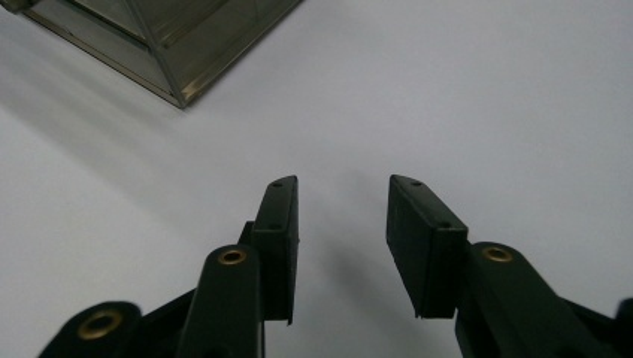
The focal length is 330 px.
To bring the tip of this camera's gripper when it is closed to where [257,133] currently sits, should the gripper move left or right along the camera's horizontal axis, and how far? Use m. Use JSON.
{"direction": "left", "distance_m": 0.037}

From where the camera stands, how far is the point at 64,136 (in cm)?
15.1

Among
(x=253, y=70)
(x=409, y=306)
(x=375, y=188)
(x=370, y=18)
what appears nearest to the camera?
(x=409, y=306)

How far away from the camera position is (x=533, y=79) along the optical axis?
17.8 cm

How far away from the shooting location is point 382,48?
0.184 metres

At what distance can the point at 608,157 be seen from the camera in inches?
6.15

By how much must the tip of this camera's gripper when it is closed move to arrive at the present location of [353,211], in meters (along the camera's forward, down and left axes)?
(0.028, 0.005, -0.007)

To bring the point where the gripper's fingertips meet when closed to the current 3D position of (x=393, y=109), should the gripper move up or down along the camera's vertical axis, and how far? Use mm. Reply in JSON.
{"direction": "up", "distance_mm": 44}

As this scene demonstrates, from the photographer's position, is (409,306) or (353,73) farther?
(353,73)

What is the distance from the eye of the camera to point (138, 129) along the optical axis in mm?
154

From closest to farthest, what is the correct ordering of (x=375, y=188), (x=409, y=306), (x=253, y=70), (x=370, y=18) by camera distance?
(x=409, y=306)
(x=375, y=188)
(x=253, y=70)
(x=370, y=18)

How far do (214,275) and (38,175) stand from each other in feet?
0.431

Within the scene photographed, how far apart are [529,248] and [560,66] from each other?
0.116m

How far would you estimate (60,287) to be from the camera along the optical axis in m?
0.123

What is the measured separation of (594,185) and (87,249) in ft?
0.733

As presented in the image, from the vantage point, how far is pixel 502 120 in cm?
16.5

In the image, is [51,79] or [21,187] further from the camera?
[51,79]

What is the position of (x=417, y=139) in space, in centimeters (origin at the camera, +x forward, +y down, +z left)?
(15.8, -2.0, -5.0)

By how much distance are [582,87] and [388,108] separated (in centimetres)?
11.0

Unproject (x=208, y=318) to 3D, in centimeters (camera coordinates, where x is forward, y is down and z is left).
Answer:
(5.3, 2.3, 1.7)

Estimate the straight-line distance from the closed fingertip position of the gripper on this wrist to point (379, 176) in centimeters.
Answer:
4.2

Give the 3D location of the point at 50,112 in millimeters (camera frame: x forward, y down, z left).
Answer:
(156, -33, 129)

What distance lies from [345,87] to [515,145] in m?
0.090

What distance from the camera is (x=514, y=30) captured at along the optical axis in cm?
19.5

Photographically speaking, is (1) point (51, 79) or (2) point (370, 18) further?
(2) point (370, 18)

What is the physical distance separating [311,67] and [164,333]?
147 millimetres

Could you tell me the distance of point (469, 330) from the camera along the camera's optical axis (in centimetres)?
6.8
